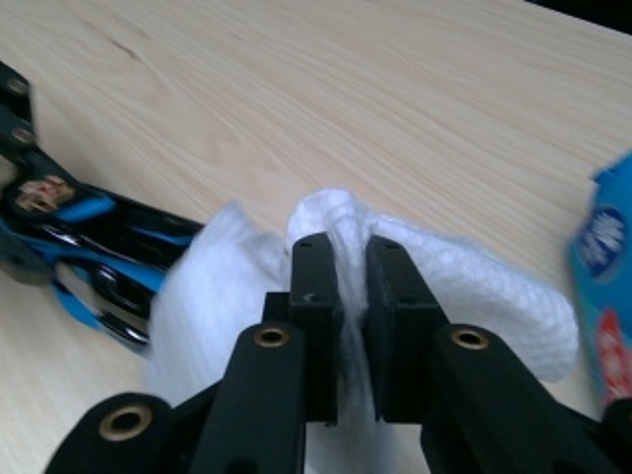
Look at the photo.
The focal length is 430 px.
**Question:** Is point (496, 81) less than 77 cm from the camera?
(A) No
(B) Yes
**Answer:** B

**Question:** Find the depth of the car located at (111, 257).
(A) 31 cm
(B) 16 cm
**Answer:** B

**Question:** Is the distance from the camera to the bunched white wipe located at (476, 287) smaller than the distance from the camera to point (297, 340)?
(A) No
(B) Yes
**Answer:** A

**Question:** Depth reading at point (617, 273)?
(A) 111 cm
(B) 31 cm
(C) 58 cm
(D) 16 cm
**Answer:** D

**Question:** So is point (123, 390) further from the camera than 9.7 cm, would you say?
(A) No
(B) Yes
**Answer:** B

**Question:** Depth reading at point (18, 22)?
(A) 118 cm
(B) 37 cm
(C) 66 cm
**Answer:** B

